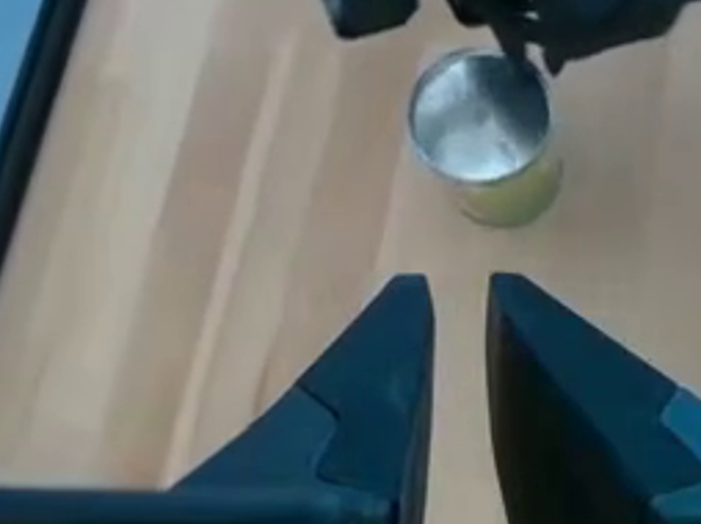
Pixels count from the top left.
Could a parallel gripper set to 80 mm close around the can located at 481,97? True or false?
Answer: true
